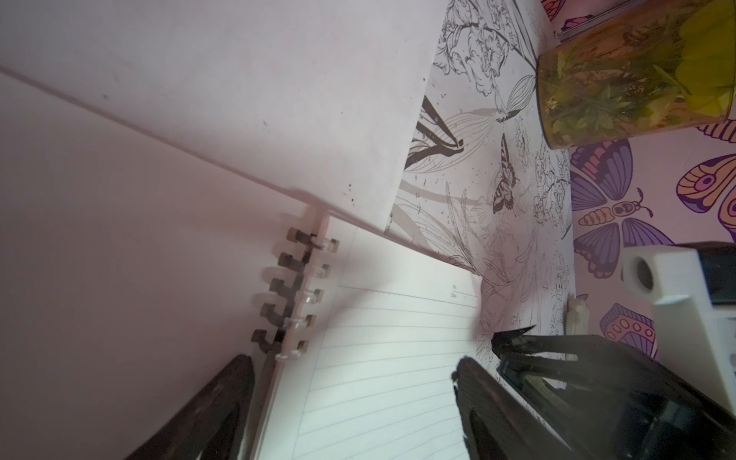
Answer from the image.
- From the wrist cam's point of view, where is the notebook at pixel (x=361, y=398) relative to the gripper's aim, horizontally and vertically?
a. right: 0.3 cm, up: 4.4 cm
b. right: 0.3 cm, down: 4.4 cm
- b
- How far in the gripper's pointing direction does the notebook at pixel (x=361, y=398) lie beyond the fingertips?
- 1.7 cm
